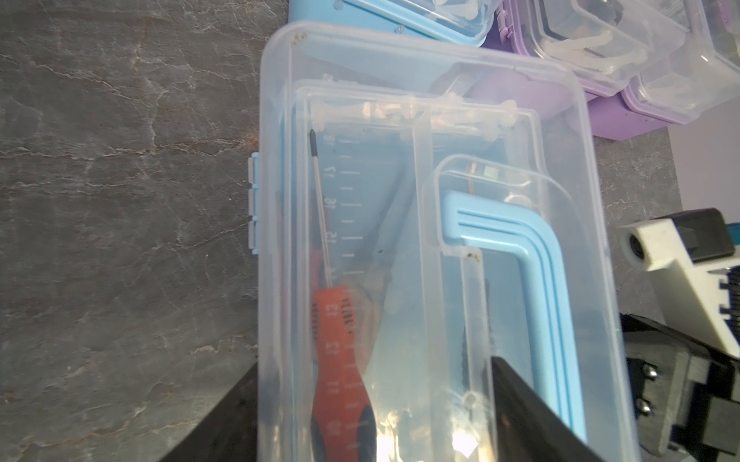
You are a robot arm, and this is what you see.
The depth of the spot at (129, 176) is 0.165 meters.
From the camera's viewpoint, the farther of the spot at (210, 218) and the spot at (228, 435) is the spot at (210, 218).
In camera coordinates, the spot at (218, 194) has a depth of 0.182 meters.
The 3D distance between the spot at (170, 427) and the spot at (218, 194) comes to 0.138 meters.
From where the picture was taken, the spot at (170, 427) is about 0.156 meters away.
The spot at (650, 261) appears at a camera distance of 0.154 meters.
